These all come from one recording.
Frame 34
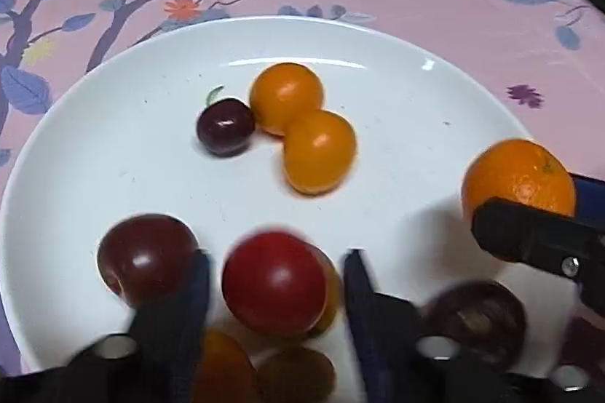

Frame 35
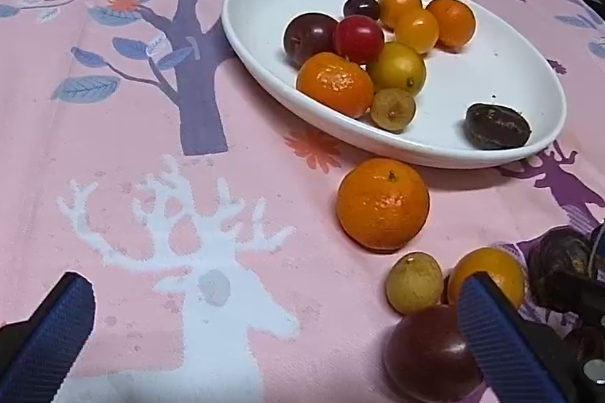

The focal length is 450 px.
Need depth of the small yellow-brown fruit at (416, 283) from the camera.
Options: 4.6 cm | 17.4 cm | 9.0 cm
17.4 cm
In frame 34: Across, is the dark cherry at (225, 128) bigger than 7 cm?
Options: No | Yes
No
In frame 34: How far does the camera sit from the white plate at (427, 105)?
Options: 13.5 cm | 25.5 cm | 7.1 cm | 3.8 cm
25.5 cm
